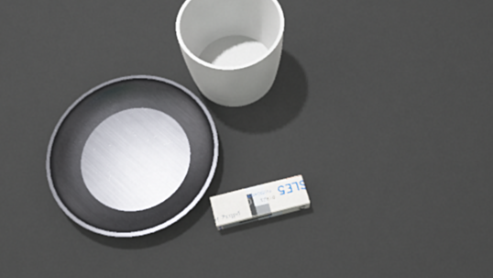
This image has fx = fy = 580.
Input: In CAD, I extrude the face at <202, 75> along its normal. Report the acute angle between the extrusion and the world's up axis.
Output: 87°.
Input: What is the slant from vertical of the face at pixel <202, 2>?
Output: 1°.
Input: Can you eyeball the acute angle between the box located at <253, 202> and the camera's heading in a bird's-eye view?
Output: 81°.
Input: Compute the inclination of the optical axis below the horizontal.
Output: 66°.
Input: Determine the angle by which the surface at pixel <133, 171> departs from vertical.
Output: 90°.
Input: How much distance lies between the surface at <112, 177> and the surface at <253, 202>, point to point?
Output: 5.7 inches.
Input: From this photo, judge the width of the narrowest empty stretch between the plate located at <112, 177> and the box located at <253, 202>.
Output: 0.3 inches.
